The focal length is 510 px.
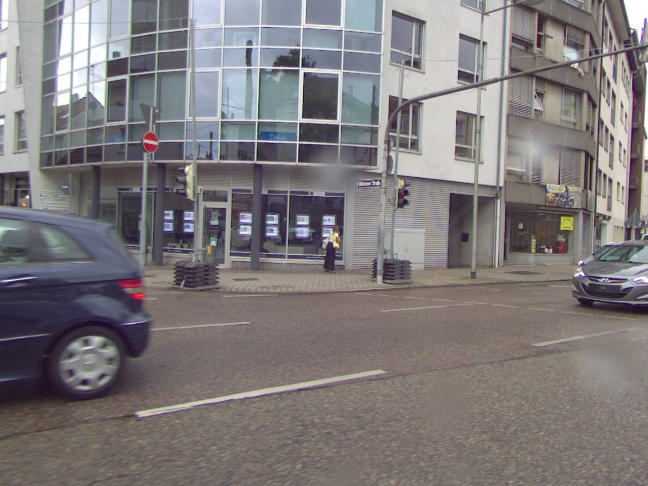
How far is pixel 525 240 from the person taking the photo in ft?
98.5

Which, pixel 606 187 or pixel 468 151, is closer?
pixel 468 151

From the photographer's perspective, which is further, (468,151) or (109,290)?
(468,151)

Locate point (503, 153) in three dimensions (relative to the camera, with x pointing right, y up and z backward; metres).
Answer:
(7.96, 3.83, -22.64)

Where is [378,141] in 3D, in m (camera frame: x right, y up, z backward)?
(1.99, 3.55, -18.37)

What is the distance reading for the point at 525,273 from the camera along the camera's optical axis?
1880 cm

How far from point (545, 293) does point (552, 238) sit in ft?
65.4

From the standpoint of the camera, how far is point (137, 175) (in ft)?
62.6

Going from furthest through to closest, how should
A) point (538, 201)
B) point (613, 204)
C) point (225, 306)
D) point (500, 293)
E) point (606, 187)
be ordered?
point (613, 204) > point (606, 187) > point (538, 201) > point (500, 293) > point (225, 306)

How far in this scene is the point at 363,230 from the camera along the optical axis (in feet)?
60.4

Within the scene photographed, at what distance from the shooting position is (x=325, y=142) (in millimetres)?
16717

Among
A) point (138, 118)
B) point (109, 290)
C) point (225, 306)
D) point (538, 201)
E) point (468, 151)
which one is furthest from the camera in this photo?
point (538, 201)

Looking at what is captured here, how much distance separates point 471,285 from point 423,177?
21.4ft

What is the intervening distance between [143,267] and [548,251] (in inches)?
963

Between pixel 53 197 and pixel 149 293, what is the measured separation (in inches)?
809

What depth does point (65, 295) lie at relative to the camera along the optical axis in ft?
13.4

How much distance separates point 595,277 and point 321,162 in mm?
8815

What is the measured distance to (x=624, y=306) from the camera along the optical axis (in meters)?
10.8

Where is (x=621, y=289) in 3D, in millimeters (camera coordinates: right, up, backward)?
(6197, -926, -10860)

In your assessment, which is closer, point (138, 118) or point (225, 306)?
point (225, 306)

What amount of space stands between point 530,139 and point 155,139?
677 inches

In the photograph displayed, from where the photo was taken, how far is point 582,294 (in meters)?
11.6

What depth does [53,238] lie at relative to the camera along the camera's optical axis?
4722 millimetres
